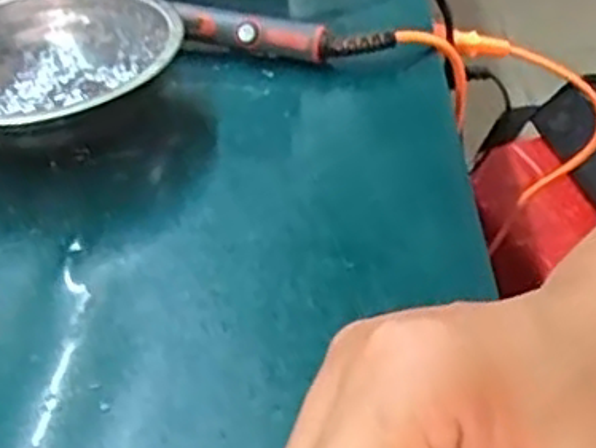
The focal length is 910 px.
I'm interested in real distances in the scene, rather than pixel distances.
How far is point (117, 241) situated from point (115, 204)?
28mm

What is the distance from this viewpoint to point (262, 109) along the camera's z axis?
1.429ft

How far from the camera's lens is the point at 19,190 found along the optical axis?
1.282 feet

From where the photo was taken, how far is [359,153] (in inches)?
15.98

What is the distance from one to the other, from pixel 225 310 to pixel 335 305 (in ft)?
0.135

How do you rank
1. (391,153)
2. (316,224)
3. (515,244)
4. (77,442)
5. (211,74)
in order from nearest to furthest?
1. (77,442)
2. (316,224)
3. (391,153)
4. (211,74)
5. (515,244)

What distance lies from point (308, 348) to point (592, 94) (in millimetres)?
397

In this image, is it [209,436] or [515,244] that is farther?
[515,244]

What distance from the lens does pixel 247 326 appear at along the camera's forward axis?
0.323 meters

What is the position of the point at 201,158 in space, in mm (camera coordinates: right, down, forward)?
(-44, -30, 411)

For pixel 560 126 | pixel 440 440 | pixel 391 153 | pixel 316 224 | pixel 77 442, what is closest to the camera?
pixel 440 440

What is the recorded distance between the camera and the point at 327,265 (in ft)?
1.150

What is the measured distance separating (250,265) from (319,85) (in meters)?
0.140

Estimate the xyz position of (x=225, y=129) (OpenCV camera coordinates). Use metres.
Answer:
(-0.034, -0.044, 0.423)

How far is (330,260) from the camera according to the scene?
1.158 ft

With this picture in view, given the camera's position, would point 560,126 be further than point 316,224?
Yes

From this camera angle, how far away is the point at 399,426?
0.600 ft

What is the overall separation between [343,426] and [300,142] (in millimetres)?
235

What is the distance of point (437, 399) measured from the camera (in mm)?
183

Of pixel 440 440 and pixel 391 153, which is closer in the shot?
pixel 440 440

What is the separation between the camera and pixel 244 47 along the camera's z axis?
0.466 metres

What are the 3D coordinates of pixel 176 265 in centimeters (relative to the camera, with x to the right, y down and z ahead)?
(-4.7, 1.6, 34.9)

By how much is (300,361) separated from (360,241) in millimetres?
66
